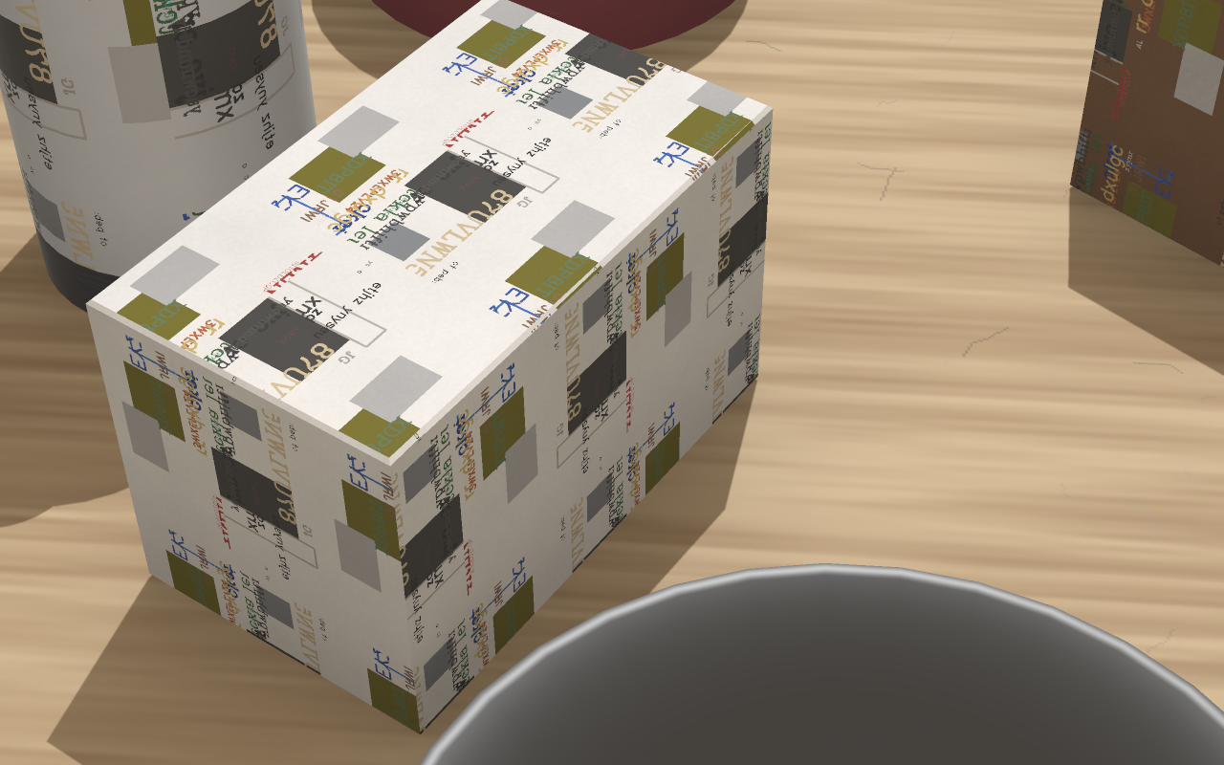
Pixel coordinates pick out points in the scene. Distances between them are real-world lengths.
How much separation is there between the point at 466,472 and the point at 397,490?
2.1 cm

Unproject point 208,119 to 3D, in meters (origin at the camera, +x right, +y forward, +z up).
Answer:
(-0.083, 0.448, 0.054)

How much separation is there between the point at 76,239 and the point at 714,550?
155 millimetres

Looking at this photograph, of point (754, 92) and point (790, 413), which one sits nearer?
point (790, 413)

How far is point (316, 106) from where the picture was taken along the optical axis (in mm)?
542

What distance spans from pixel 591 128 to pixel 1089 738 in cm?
14.6

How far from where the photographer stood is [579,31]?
43.7cm

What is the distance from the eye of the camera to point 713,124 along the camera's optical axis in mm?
415

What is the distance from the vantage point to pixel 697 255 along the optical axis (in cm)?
41.8

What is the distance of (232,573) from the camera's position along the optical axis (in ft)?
1.34

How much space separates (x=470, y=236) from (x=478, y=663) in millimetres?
82

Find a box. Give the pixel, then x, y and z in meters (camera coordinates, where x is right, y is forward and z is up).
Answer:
(440, 348), at (-0.029, 0.370, 0.006)

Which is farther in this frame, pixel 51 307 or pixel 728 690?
pixel 51 307

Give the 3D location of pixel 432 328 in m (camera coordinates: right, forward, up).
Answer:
(-0.031, 0.374, 0.009)

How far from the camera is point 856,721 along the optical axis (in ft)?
1.29

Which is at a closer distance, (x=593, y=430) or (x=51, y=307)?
(x=593, y=430)

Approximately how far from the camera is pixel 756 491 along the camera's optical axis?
44.7cm

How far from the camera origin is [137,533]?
1.442ft
